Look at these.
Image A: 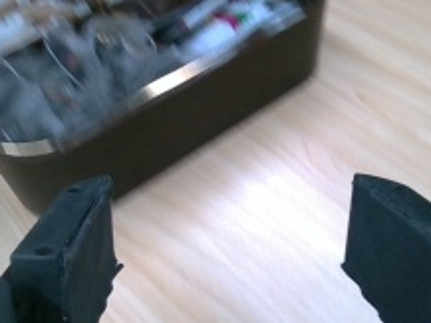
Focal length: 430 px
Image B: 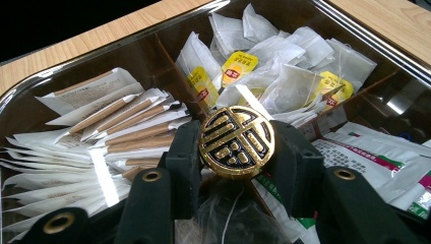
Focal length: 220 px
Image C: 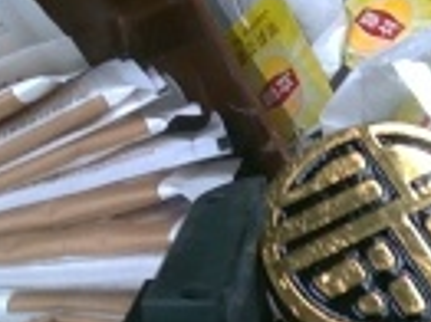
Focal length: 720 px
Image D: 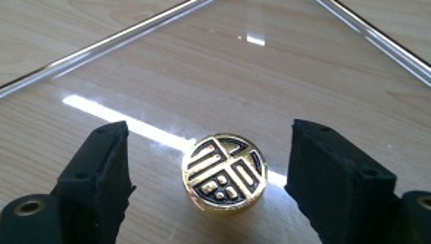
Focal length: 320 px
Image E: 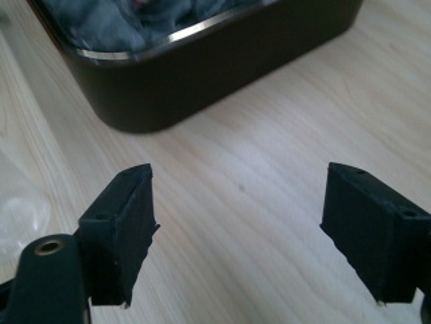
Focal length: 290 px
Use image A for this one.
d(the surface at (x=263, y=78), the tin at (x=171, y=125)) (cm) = 7.4
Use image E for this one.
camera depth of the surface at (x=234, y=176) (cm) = 18.7
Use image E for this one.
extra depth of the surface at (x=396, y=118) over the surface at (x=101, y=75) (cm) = 5.2
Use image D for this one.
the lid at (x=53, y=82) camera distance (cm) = 18.6
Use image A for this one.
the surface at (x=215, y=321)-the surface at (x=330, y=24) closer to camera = surface at (x=215, y=321)
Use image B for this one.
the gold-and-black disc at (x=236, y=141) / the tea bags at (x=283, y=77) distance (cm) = 8.2
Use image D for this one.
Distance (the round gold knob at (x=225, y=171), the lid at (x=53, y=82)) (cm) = 12.8
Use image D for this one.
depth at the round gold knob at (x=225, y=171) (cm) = 12.3
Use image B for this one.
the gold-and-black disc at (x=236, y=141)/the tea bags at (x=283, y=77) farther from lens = tea bags
